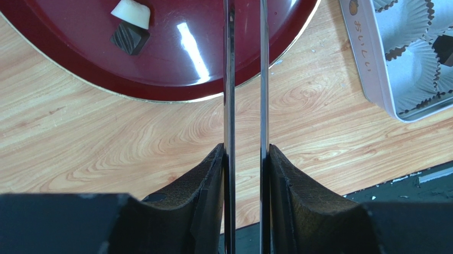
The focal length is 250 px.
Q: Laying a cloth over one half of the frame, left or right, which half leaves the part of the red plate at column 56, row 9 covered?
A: left
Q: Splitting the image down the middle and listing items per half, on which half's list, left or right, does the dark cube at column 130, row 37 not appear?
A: right
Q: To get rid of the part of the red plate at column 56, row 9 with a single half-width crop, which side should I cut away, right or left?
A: left
